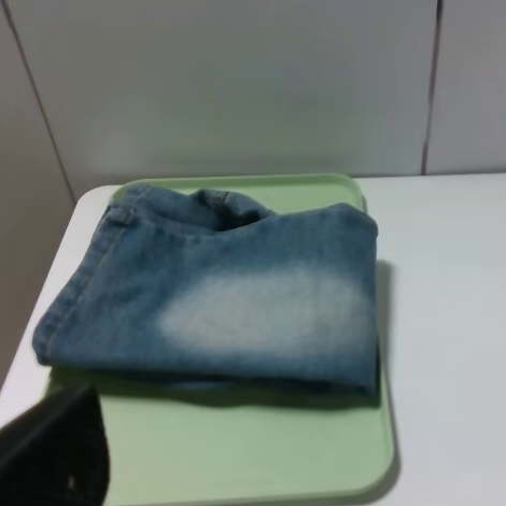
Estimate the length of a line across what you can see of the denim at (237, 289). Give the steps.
True size: about 24.1 cm
Edge pixels: (73, 276), (374, 301)
Size in the image = sqrt((374 - 73)^2 + (301 - 276)^2) = 302 px
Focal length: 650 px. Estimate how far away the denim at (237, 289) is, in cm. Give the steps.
Distance from the camera = focal length * true size / size in the image = 650 * 24.1 / 302 = 51.9 cm
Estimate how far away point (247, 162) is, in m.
0.708
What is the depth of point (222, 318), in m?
0.496
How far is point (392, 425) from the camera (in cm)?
48.3
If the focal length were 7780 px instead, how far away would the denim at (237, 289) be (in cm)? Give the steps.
Distance from the camera = focal length * true size / size in the image = 7780 * 24.1 / 302 = 620.9 cm
